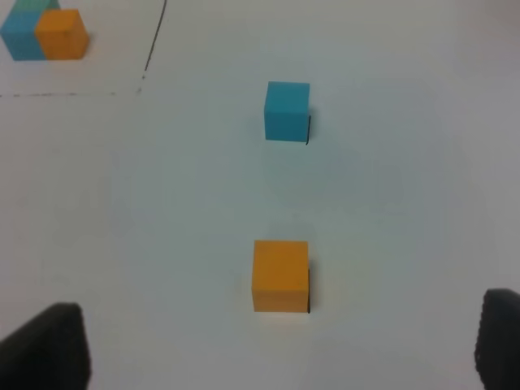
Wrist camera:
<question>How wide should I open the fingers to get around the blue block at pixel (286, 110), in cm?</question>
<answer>Looks like 4.3 cm.</answer>
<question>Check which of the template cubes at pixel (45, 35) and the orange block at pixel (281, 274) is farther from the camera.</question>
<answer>The more distant is the template cubes.</answer>
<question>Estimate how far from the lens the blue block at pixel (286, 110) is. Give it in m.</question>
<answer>I'd say 0.464 m.</answer>
